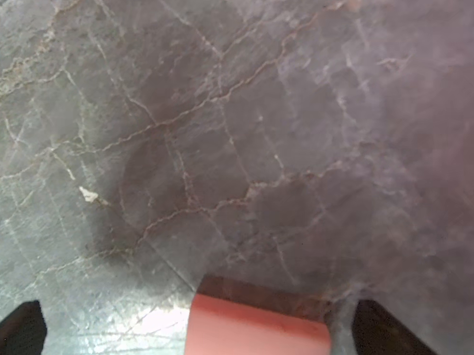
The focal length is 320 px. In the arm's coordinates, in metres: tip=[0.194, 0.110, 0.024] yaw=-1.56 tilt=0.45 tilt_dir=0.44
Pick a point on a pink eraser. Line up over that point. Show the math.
Pink eraser: at (255, 353)
Spot straight below the gripper: (205, 303)
Offset right in the image ≈ 0.016 m
Offset up in the image ≈ -0.012 m
Image right, in the arm's axes = (cos(yaw), sin(yaw)) = (cos(-1.56), sin(-1.56)) = (0.011, -1.000)
Image up, in the arm's axes = (-sin(yaw), cos(yaw)) = (1.000, 0.011)
Move = offset right × image right + offset up × image up = 0.016 × (0.011, -1.000) + (-0.012) × (1.000, 0.011) = (-0.012, -0.016) m
Goal = tip + move = (0.194, 0.110) + (-0.012, -0.016) = (0.182, 0.094) m
Length of the move = √((-0.012)² + (-0.016)²) = 0.02000 m
Lined up before moving (within 0.02 m)? 0.02000 ≥ 0.02, so no
